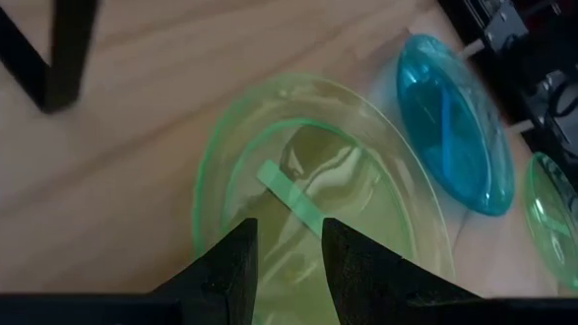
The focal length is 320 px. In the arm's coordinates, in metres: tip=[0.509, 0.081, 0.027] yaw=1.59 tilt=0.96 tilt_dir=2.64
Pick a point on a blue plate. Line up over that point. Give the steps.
Blue plate: pixel (450, 113)
Spot straight below the gripper: (250, 250)
Error right in the image ≈ 0.189 m
Error up in the image ≈ 0.138 m
Image right, in the arm's axes = (cos(yaw), sin(yaw)) = (cos(1.59), sin(1.59)) = (-0.019, 1.000)
Image up, in the arm's axes = (-sin(yaw), cos(yaw)) = (-1.000, -0.019)
Move = error right · image right + error up · image up = 0.189 · (-0.019, 1.000) + 0.138 · (-1.000, -0.019) = (-0.142, 0.186) m
New position = tip + move = (0.509, 0.081) + (-0.142, 0.186) = (0.367, 0.267) m
Distance to move = √((-0.142)² + 0.186²) = 0.234 m
Lined up already (within 0.02 m)? 0.234 ≥ 0.02, so no
